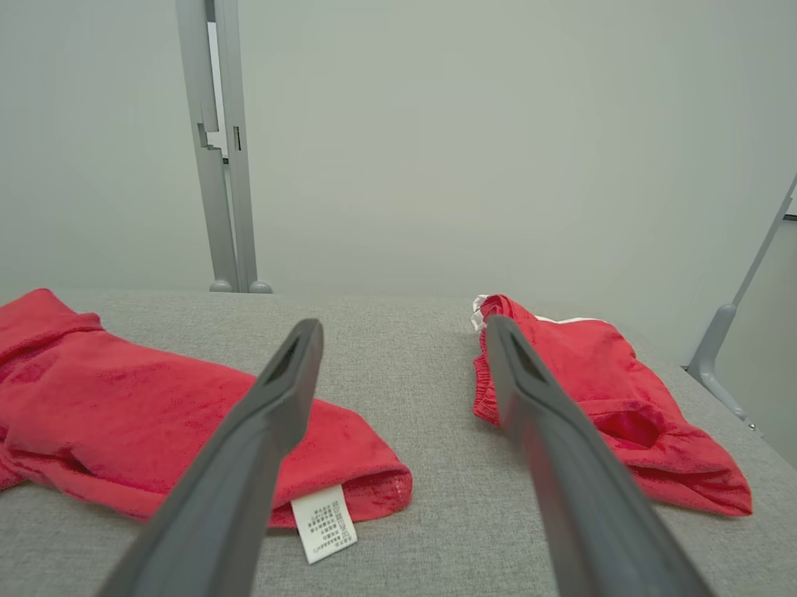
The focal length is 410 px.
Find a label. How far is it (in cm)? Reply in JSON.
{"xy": [320, 512], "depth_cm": 20.6}
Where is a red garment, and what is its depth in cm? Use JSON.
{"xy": [682, 467], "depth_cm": 23.5}
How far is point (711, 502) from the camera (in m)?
0.240
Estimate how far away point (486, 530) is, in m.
0.218
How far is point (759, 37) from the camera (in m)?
0.601
